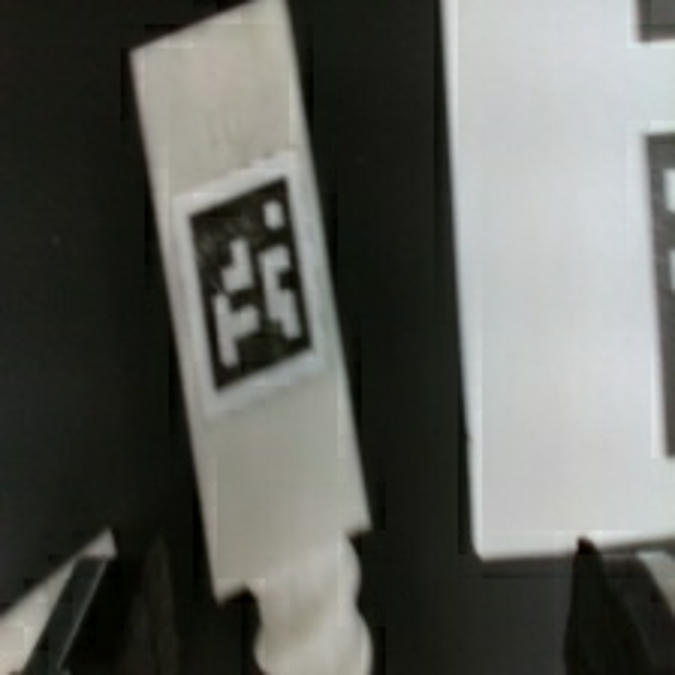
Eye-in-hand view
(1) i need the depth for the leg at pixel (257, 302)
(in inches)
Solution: Roughly 3.7 in
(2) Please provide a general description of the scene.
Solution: A narrow white piece with a rounded, contoured end lies on a dark surface and bears a black-and-white fiducial marker. A wide, flat white panel, only partly in view, lies to its right. Dark gripper fingers are visible at the lower corners of the image.
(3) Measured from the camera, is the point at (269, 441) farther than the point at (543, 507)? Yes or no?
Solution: No
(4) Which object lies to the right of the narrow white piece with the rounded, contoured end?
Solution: A wide, flat white panel
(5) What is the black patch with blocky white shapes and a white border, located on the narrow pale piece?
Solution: A fiducial marker
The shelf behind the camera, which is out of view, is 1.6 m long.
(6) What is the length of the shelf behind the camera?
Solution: The shelf behind the camera is 1.6 m long.
